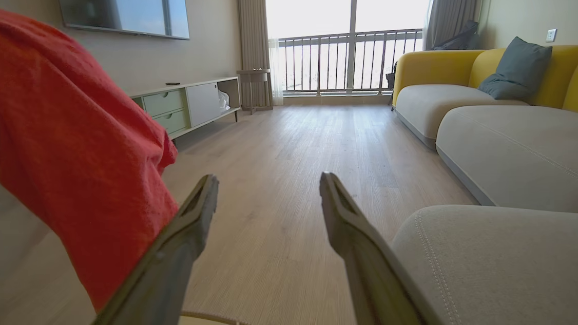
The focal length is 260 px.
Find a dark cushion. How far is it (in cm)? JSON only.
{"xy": [516, 71], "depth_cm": 140.5}
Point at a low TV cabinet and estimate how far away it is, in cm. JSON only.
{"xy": [185, 104], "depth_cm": 187.2}
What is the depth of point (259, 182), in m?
1.37
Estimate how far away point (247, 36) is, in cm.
344.1
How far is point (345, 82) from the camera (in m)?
3.56
